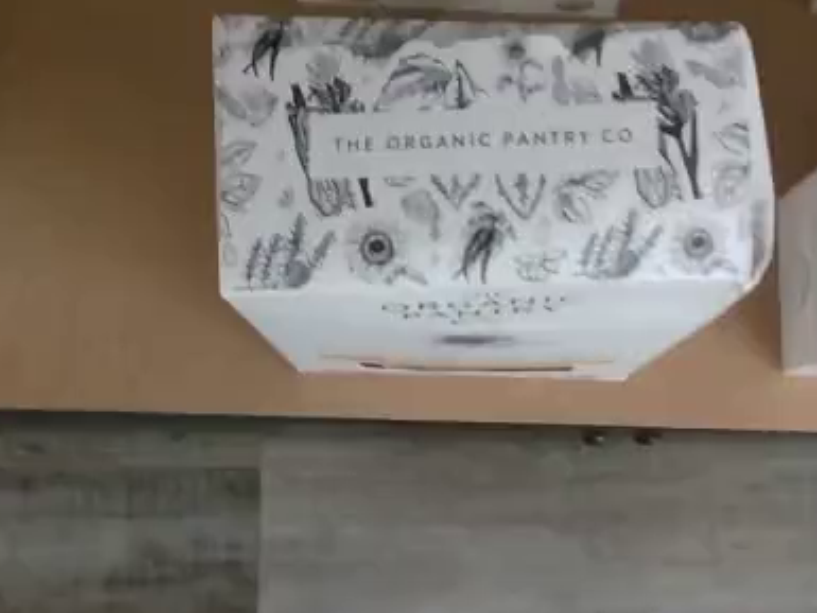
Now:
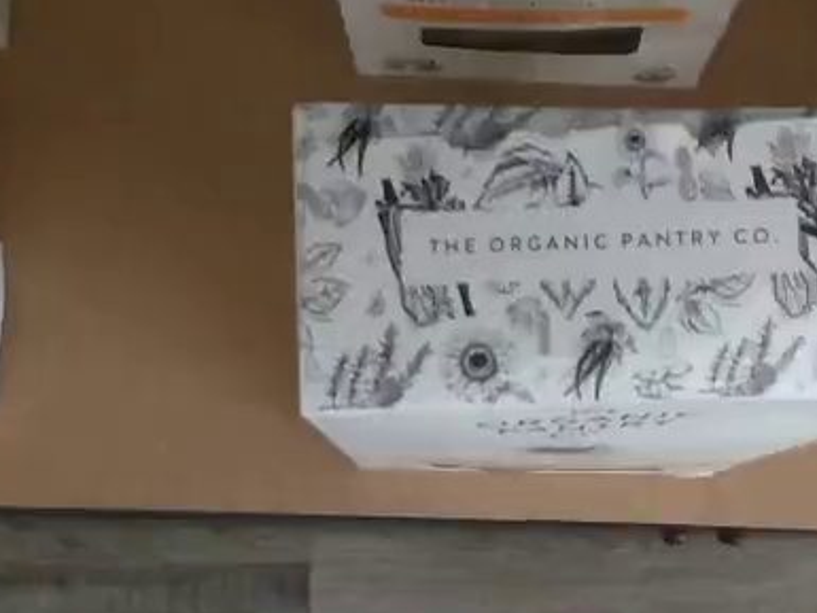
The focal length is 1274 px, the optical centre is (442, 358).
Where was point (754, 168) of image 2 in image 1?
[620, 74]
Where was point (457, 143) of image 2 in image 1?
[358, 51]
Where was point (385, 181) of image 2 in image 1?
[294, 86]
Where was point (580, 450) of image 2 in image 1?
[484, 340]
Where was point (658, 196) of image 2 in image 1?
[535, 99]
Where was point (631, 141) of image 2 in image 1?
[512, 50]
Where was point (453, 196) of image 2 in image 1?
[354, 99]
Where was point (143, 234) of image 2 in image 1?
[96, 154]
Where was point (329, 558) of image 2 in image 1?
[278, 463]
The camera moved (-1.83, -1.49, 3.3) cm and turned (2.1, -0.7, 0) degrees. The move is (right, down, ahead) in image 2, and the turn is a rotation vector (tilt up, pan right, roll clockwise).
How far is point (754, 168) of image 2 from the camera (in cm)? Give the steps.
Match in image 1: (620, 74)
Lens distortion: small
Without the rotation = (620, 74) rotated by (-2.1, 0.7, 0) degrees = (635, 122)
Disparity in x = 635 − 754 = -119 px
Pixels from centre = 635 − 442 = 193 px
Depth = (focal length × move right − pixels from centre × move ahead) / disparity = (1274 × (-1.83) − 193 × 3.3) / (-119) = (-2331.42 − 636.9) / (-119) = -2968.32 / (-119) = 24.9 cm
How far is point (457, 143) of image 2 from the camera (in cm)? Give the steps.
Match in image 1: (358, 51)
Lens distortion: small
Without the rotation = (358, 51) rotated by (-2.1, 0.7, 0) degrees = (374, 100)
Disparity in x = 374 − 457 = -83 px
Pixels from centre = 374 − 442 = -68 px
Depth = (focal length × move right − pixels from centre × move ahead) / disparity = (1274 × (-1.83) − (-68) × 3.3) / (-83) = (-2331.42 − (-224.4)) / (-83) = -2107.02 / (-83) = 25.4 cm
